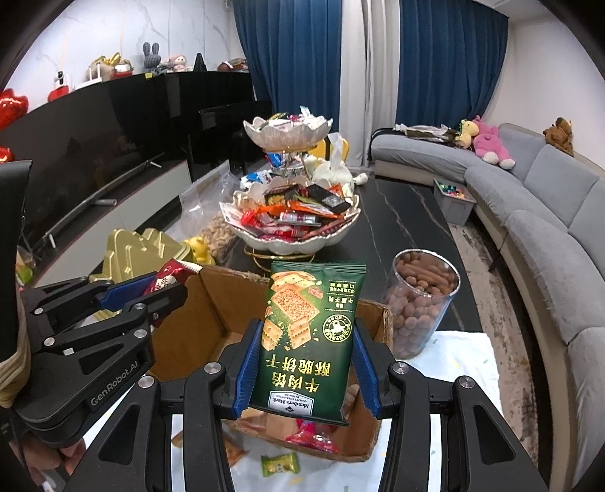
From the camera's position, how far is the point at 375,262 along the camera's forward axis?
502 mm

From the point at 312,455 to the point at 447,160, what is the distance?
73.02 inches

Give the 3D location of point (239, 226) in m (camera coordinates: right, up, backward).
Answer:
(-0.125, 0.064, -0.427)

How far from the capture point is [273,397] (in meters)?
0.094

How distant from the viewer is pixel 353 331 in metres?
0.107

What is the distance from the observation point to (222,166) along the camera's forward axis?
527mm

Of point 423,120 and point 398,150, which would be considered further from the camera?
point 423,120

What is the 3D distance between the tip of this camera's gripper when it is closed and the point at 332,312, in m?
0.023

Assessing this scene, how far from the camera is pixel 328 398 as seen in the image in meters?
0.093

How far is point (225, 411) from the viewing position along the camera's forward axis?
0.062m

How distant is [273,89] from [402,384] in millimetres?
2731

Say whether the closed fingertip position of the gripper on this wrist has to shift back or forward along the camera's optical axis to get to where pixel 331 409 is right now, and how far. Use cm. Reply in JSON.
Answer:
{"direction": "back", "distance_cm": 3.9}

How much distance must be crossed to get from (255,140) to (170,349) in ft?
1.383

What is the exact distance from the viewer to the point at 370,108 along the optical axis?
1919 millimetres

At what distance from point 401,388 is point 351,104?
2499 millimetres

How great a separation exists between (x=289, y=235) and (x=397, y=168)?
4.911 ft

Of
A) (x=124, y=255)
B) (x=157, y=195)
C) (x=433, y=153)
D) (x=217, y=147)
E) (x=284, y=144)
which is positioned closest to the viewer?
(x=124, y=255)

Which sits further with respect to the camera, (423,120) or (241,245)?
(423,120)

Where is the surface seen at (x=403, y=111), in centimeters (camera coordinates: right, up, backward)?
(100.6, 154.5, -190.1)

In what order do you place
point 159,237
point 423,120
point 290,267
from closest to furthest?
point 290,267, point 159,237, point 423,120

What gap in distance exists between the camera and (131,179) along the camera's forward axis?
1194 millimetres

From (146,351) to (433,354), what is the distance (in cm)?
38.3

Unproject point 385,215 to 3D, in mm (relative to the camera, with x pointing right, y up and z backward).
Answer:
(237, 134, -663)

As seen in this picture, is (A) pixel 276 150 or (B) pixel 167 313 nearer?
(B) pixel 167 313

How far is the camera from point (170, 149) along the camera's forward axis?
4.768 ft

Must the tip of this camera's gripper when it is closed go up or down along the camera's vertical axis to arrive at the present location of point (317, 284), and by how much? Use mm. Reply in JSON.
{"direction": "up", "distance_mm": 24}

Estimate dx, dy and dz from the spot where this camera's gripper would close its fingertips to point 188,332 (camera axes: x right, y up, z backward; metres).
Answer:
(-0.155, -0.057, -0.137)
